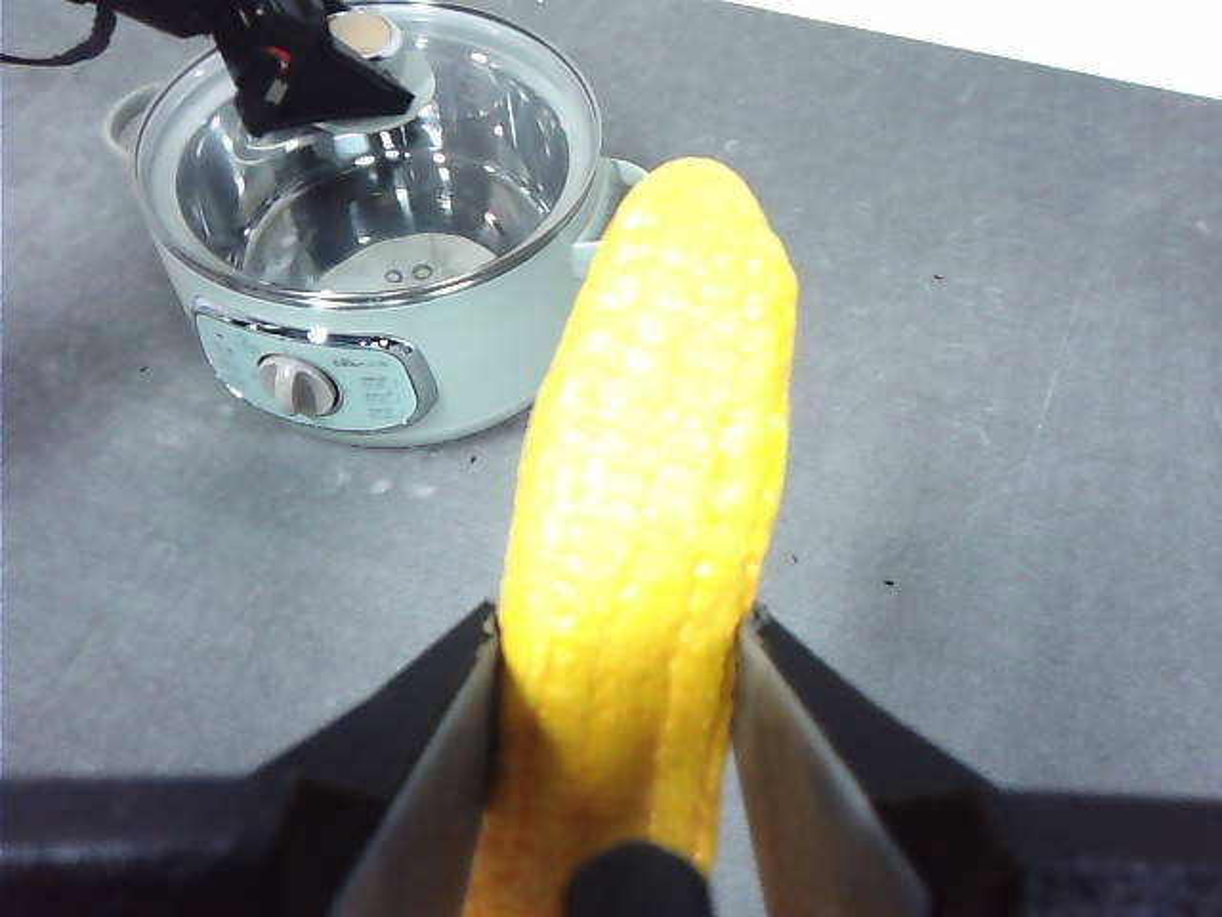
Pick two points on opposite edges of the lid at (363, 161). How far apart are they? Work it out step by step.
True size: about 23.3 cm
Opposite edges: (155, 229), (587, 89)
Size in the image = sqrt((587 - 155)^2 + (229 - 89)^2) = 454 px
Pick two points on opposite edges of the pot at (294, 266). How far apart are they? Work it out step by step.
True size: about 22.9 cm
Opposite edges: (185, 310), (601, 131)
Size in the image = sqrt((601 - 185)^2 + (310 - 131)^2) = 453 px
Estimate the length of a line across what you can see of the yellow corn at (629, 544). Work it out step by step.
True size: about 3.3 cm
Opposite edges: (513, 527), (760, 564)
Size in the image = sqrt((760 - 513)^2 + (564 - 527)^2) = 250 px
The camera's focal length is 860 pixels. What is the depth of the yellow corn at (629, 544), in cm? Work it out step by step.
Distance from the camera = focal length * true size / size in the image = 860 * 3.3 / 250 = 11.4 cm
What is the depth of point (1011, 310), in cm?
59.0
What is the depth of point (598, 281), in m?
0.116
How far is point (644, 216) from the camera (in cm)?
11.6
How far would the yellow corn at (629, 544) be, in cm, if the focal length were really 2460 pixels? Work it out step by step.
Distance from the camera = focal length * true size / size in the image = 2460 * 3.3 / 250 = 32.5 cm
